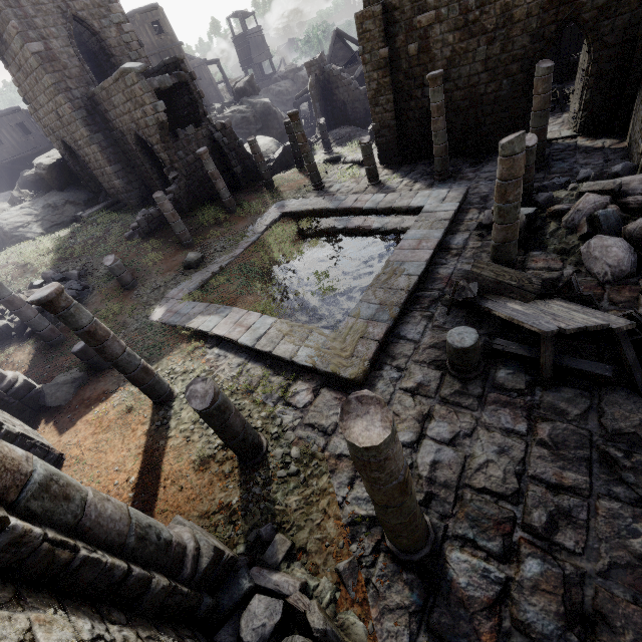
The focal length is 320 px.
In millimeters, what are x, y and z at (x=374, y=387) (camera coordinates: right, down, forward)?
(1205, 1498, 7207)

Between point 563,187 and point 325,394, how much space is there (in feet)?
32.4

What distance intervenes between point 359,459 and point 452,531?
3.09 m

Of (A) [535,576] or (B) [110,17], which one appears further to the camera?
(B) [110,17]

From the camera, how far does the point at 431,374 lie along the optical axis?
22.9 feet

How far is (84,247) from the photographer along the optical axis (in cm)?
1686

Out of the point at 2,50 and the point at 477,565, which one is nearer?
the point at 477,565

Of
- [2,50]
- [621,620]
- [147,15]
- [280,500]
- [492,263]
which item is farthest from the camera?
[147,15]

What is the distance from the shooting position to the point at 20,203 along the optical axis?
22297 mm

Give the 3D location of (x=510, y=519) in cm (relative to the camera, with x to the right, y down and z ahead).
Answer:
(278, 291, 471)

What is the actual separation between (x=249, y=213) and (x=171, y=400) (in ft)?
38.8

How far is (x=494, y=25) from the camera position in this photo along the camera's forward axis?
12445mm

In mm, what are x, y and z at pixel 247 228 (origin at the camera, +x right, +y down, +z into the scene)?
(-3765, -4738, 16391)

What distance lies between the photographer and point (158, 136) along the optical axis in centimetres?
1666

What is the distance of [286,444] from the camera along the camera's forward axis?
6.75 meters

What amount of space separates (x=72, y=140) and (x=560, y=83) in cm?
2960

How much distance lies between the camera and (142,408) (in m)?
8.63

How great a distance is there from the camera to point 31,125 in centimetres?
2769

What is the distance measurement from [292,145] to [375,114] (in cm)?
673

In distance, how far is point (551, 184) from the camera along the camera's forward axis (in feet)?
33.2

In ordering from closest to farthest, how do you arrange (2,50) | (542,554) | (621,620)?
(621,620) → (542,554) → (2,50)

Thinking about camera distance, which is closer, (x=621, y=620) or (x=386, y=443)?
(x=386, y=443)

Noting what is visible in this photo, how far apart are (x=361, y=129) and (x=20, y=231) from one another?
24763mm
